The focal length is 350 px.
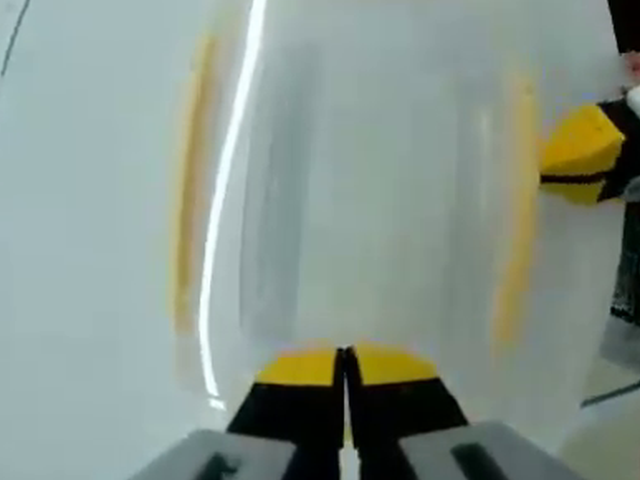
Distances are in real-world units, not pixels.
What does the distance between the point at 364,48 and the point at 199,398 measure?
253 millimetres

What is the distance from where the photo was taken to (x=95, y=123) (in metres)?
0.202

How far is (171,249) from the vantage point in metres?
0.206

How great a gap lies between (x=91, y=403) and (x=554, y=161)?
0.365 meters

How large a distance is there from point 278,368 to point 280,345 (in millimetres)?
112

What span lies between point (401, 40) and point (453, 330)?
180 mm

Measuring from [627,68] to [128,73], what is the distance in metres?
0.382

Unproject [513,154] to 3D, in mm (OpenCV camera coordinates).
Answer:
(118, -48, 184)

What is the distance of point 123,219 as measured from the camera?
20.7 cm

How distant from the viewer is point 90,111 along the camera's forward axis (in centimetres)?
20.2

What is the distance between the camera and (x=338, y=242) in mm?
197

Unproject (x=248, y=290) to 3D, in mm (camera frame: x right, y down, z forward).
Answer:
(-42, 31, 204)

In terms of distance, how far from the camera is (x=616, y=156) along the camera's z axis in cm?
11.5

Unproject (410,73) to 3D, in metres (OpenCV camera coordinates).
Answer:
(0.053, -0.097, 0.183)

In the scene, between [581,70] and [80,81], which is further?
[80,81]

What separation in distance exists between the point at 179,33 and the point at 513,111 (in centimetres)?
22.6

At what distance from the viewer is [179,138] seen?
0.198 meters

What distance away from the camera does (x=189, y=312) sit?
8.25 inches

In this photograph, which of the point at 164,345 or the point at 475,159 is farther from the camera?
the point at 164,345

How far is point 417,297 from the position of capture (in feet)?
0.649
